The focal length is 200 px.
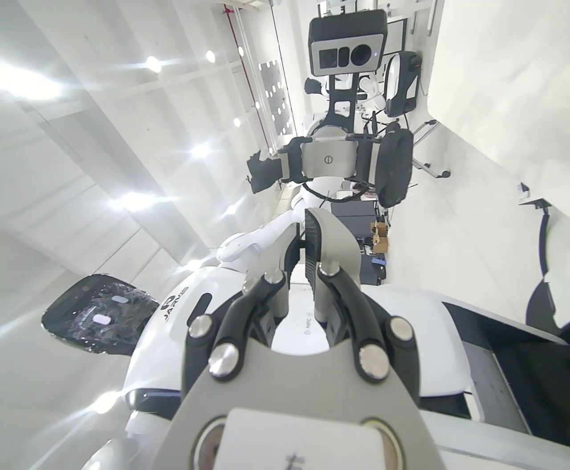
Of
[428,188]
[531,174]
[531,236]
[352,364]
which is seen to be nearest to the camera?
[352,364]

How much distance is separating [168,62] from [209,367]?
5757 millimetres

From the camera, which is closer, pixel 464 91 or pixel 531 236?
pixel 464 91

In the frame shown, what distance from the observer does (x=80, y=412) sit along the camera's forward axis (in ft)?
8.52

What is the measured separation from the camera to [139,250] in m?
3.45

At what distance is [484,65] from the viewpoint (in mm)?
373

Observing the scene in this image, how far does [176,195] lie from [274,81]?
5006 millimetres

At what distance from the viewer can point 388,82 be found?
8.293 feet

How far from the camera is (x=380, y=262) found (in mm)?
4225

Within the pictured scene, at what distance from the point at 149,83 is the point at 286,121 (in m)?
4.40

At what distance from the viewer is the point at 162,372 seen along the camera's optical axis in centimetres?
30.0

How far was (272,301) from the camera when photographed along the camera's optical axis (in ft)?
0.30

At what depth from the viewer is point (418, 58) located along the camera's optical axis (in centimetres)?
227.6

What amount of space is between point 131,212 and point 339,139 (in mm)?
4264

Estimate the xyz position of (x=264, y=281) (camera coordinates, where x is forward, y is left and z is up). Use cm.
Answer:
(9.5, 1.8, -3.0)

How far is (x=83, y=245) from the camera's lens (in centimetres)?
266.0

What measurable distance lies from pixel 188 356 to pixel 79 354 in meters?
4.38

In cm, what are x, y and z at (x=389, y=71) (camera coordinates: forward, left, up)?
(247.3, -109.4, 185.1)

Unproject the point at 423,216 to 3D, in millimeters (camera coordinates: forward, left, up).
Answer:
(2375, -1455, 34)

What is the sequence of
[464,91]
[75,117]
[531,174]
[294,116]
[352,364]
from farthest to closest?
1. [294,116]
2. [75,117]
3. [464,91]
4. [531,174]
5. [352,364]

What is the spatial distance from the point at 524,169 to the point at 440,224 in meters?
1.95

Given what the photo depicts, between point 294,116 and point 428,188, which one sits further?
point 294,116

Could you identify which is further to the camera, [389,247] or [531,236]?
[389,247]
